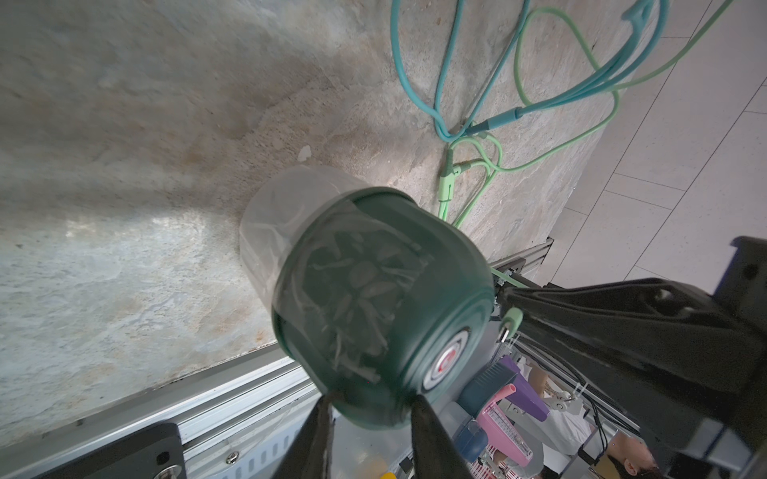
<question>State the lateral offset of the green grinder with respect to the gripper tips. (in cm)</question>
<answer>right by 0.7</answer>
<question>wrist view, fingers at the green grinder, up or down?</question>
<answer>up</answer>
